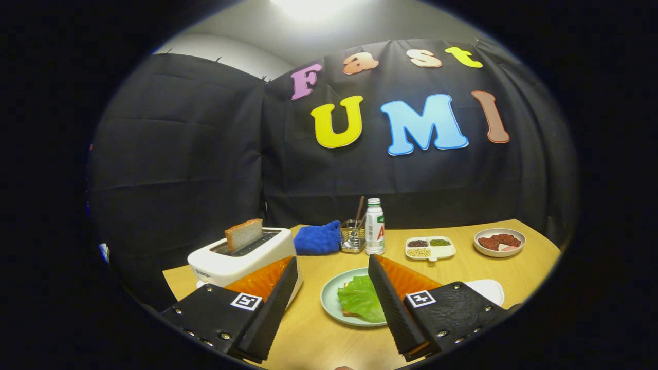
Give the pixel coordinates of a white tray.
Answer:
[488, 289]

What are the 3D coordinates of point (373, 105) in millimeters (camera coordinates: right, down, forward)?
(192, -482, 701)

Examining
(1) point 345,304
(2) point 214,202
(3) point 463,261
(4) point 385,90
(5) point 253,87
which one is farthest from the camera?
(5) point 253,87

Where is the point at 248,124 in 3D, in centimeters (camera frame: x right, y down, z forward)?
(-59.5, -53.4, 97.4)

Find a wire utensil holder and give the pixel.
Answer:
(353, 236)

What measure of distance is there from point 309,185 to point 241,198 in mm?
462

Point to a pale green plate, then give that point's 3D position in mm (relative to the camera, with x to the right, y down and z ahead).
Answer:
(331, 298), at (-5, 250, 277)

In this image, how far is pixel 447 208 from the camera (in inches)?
23.35

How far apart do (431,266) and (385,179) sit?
1.500 feet

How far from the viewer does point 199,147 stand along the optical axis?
26.86 inches

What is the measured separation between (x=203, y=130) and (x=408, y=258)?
118.4 centimetres

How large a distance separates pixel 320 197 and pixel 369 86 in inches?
28.75

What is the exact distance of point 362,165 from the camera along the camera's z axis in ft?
2.498

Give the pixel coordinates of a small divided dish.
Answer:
(430, 248)

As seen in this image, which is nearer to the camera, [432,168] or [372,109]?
[432,168]

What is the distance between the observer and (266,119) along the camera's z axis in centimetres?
104.5

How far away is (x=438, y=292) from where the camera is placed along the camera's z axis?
64 mm

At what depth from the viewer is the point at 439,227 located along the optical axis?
617 millimetres

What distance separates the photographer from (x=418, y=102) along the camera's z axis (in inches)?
23.07

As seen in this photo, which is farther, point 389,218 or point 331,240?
point 389,218

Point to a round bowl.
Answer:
(500, 242)

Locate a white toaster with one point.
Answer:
(231, 262)

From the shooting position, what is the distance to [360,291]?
0.258 meters
